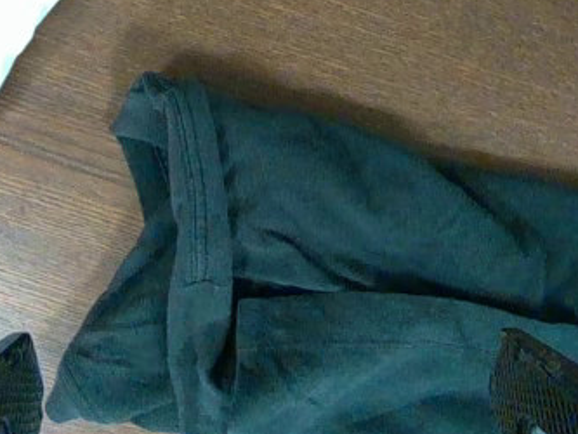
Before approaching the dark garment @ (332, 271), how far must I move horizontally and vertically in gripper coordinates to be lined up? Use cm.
right by 3.0 centimetres, down by 9.2 centimetres

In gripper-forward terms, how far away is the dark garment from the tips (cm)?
14.7 centimetres

